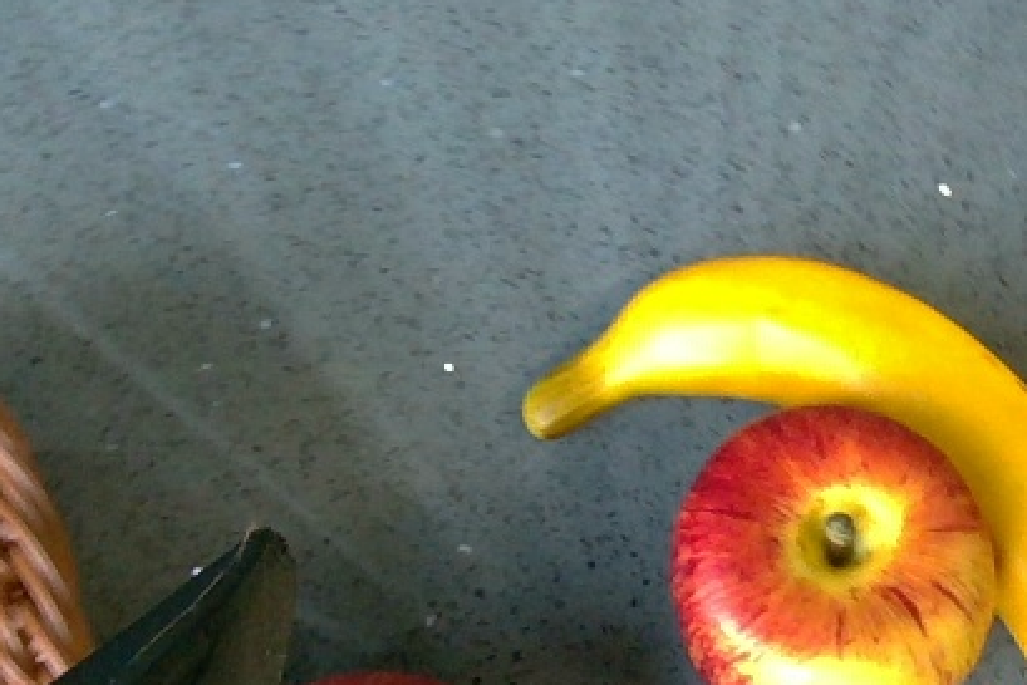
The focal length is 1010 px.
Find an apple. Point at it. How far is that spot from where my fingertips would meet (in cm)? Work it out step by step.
Where the fingertips would meet: at (685, 566), depth ≈ 10.2 cm
Apple: at (832, 540), depth ≈ 20.3 cm
Ahead = object depth - fingertip depth = 20.3 - 10.2 = 10.1 cm
Right of the fingertips ≈ 3.9 cm
Down from the fingertips ≈ 1.6 cm
Straight-line distance = √(ahead² + right² + down²) = √(10.1² + 3.9² + 1.6²) = 10.9 cm
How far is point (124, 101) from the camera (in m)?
0.338
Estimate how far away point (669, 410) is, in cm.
27.9
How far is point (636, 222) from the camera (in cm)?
30.5
